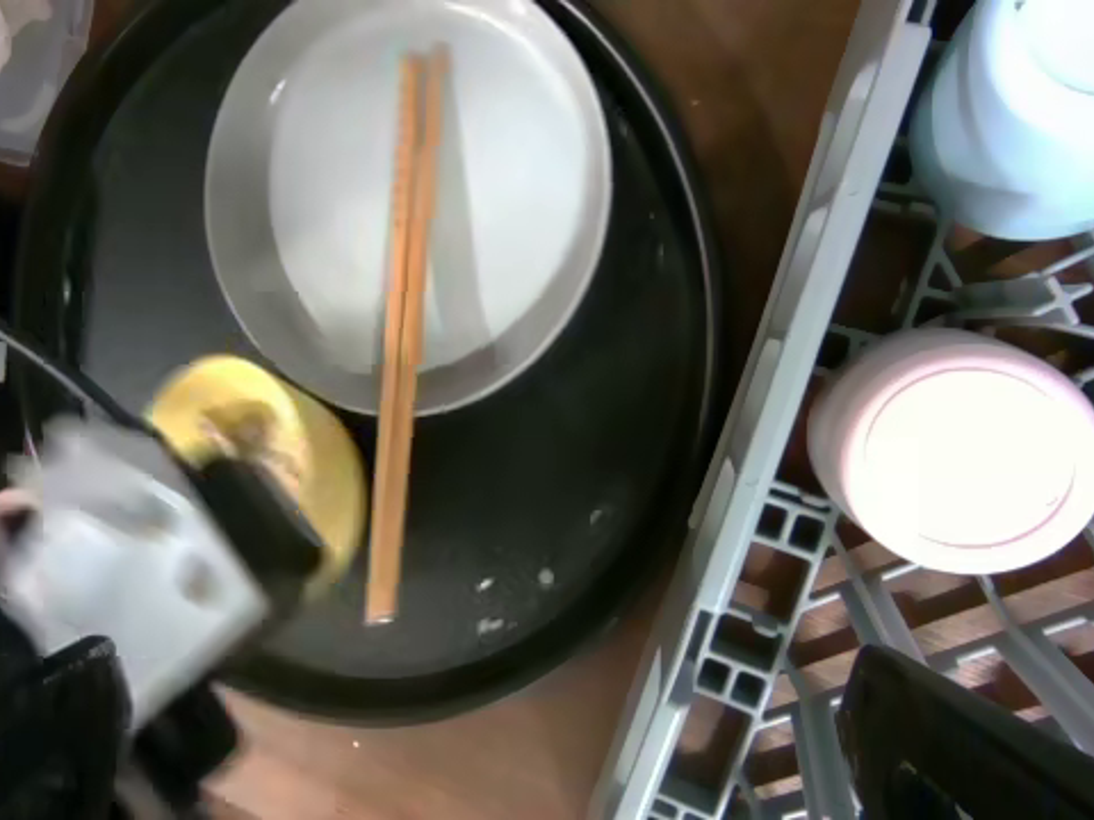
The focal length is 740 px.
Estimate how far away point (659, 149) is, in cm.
28.0
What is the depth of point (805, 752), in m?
0.253
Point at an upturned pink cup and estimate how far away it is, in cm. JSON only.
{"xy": [960, 445], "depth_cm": 17.8}
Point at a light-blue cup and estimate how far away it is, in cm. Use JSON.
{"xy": [1074, 94], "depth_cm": 16.4}
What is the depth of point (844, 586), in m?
0.273
